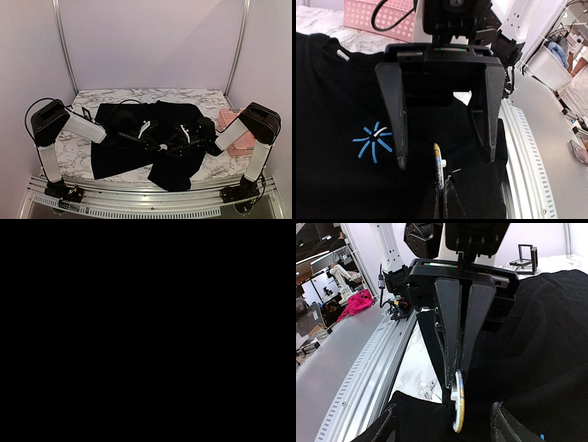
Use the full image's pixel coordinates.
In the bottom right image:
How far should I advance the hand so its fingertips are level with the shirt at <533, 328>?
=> 13.9 cm.
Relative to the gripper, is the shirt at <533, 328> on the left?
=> No.
